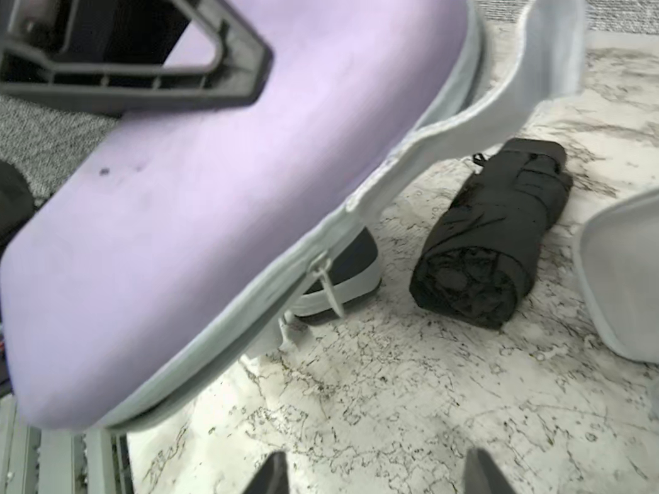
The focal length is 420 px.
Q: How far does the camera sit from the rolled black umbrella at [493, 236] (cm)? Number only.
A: 25.6
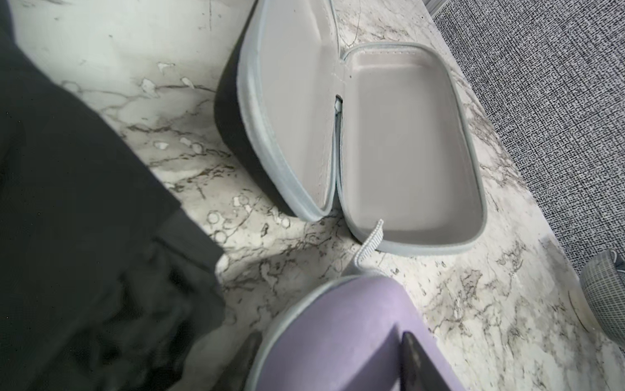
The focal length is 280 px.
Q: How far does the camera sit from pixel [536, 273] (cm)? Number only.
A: 30.1
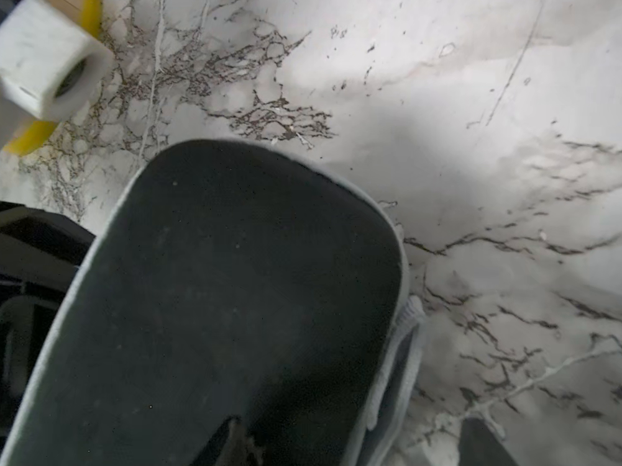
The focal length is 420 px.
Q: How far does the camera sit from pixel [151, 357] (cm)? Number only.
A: 10.1
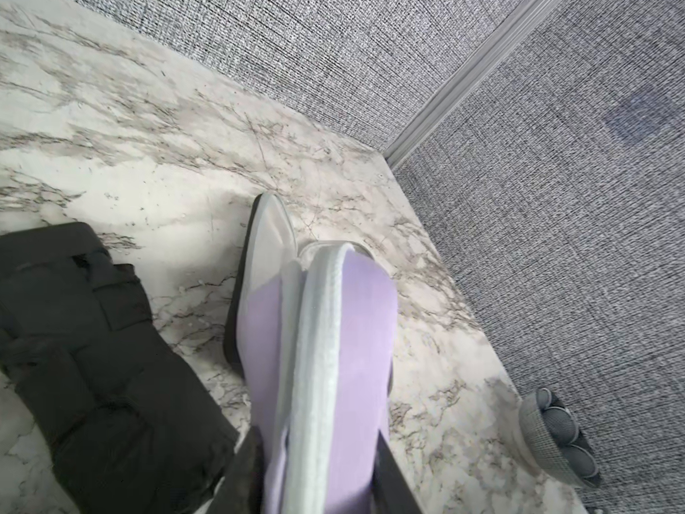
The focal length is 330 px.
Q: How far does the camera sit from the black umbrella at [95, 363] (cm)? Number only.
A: 14.7
